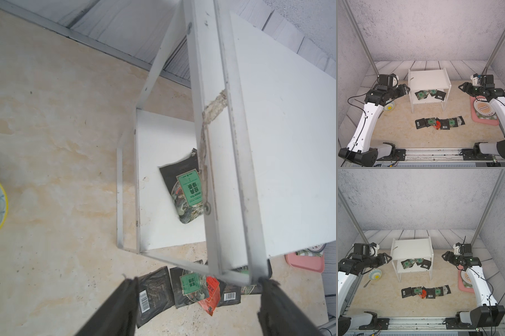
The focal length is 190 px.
How far is pixel x=201, y=140 from me, looking through this camera? (in cm) Roughly is fine. Digits only. -> 12
Depth-wise, pixel x=118, y=46 or pixel x=246, y=196: which comes first? -> pixel x=246, y=196
Could you estimate how far pixel x=97, y=304 is from the camera? (in cm) Roughly is fine. Digits only. -> 35
When you look at this photo, can you tell me which of the two, pixel x=233, y=317 or pixel x=249, y=256, is positioned farther away from the camera that took it? -> pixel x=233, y=317
the depth at pixel x=86, y=42? (in cm) Roughly is fine. Digits only. -> 47
What's the as-the-crow-flies distance from pixel x=201, y=140 to pixel x=86, y=42? (in cm) Roughly is fine. Digits only. -> 48
